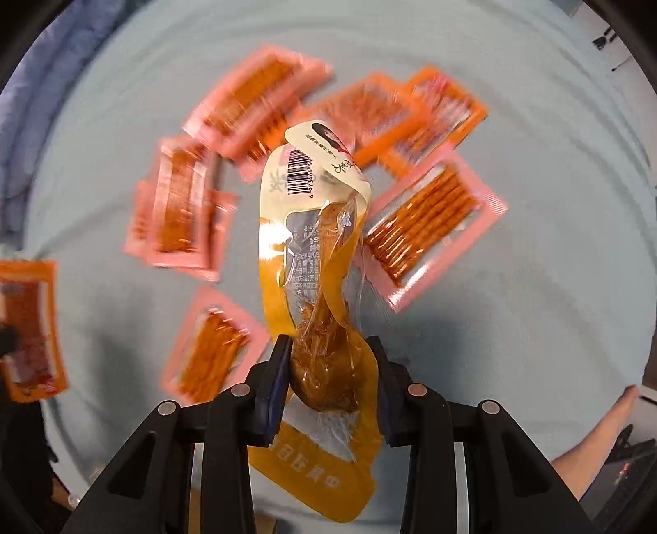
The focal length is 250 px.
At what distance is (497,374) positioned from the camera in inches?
4.35

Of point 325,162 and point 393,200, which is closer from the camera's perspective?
point 325,162

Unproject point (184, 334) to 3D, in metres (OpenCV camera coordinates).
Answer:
(-0.094, 0.037, 0.144)

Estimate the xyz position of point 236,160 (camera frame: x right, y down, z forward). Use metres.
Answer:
(-0.057, -0.073, 0.140)

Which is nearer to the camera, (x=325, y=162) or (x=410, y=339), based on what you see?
(x=325, y=162)

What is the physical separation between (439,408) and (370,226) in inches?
3.52

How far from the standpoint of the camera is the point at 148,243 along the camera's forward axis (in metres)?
0.151

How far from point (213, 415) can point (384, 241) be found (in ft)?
0.343

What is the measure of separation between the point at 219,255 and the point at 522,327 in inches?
7.00

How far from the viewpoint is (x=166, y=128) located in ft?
0.501

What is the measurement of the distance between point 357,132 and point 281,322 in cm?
10.8

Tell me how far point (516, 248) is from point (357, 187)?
0.092m

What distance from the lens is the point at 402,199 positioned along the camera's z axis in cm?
12.2

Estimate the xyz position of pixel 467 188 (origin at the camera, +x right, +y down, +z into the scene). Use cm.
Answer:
(7.3, -4.7, 11.5)

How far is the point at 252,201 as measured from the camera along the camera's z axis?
0.448 feet

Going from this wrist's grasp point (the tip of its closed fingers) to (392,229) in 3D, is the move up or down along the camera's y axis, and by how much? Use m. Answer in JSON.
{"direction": "up", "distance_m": 0.060}

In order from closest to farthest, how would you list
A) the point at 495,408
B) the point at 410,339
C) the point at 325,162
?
the point at 495,408 < the point at 325,162 < the point at 410,339

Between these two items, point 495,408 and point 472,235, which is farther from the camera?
point 472,235

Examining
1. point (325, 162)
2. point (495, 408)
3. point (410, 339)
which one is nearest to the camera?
point (495, 408)

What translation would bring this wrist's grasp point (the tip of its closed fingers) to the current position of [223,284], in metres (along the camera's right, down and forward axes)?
(-0.062, -0.033, 0.010)

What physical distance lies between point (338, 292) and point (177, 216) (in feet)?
0.404

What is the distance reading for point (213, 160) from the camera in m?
0.142

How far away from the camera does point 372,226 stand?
0.407 ft

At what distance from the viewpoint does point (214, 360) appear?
0.139 m

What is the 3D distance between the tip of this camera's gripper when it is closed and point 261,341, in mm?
38

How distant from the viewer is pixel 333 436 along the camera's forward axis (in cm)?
9.9

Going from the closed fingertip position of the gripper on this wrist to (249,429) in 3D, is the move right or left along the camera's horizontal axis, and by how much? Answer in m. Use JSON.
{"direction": "left", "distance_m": 0.025}
